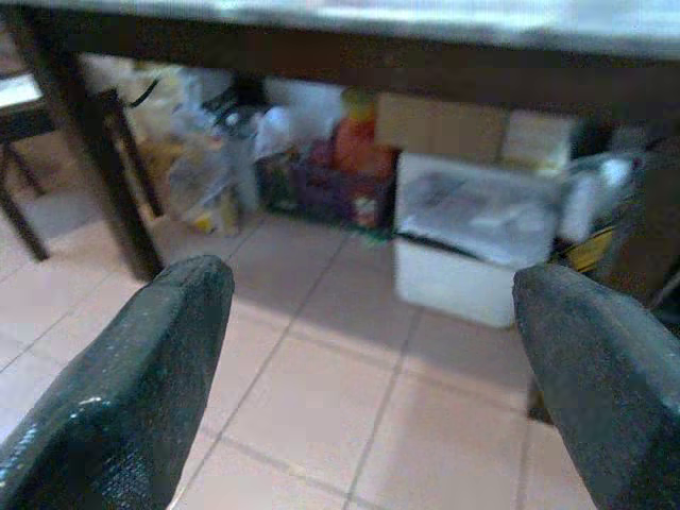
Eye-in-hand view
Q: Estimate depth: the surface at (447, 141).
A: ~1.006 m
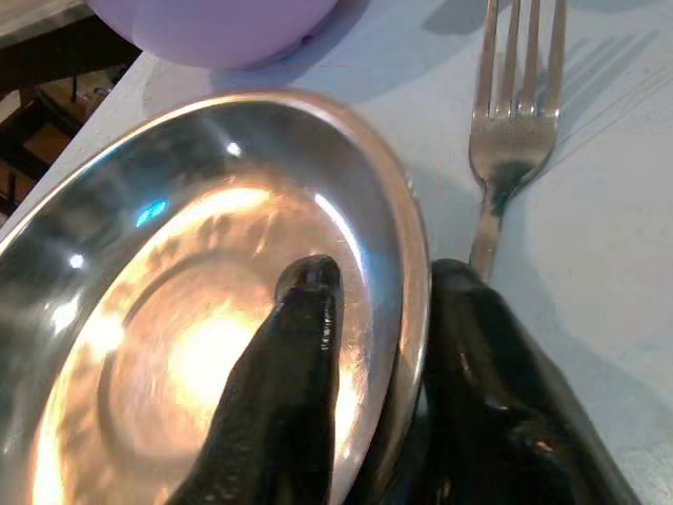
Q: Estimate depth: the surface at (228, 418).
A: ~0.060 m
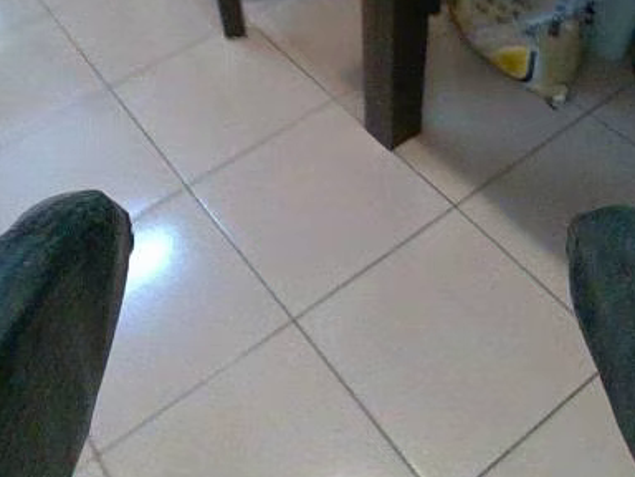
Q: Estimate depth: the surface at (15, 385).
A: ~0.066 m
